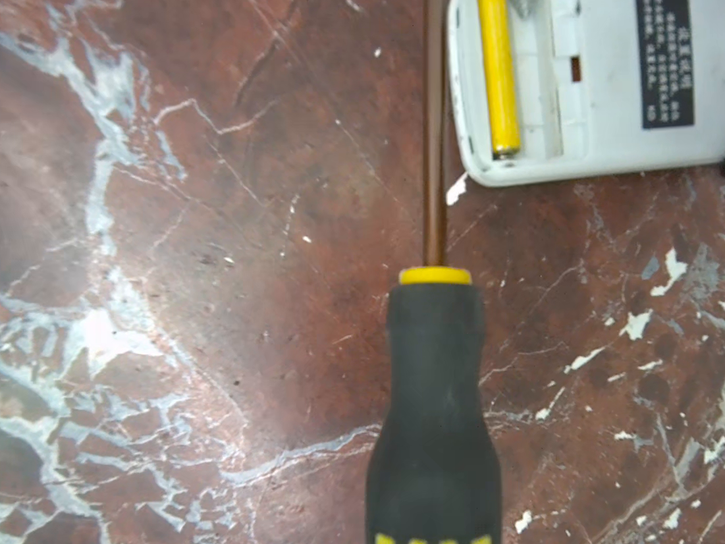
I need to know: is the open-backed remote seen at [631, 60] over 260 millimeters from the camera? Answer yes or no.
no
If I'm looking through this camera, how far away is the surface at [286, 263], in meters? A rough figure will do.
0.14 meters
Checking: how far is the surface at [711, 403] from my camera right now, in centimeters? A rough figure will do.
16 centimeters
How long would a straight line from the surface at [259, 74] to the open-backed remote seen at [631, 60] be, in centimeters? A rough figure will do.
11 centimeters
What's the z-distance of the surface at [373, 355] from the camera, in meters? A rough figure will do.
0.15 meters
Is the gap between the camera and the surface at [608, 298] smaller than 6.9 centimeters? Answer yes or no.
no
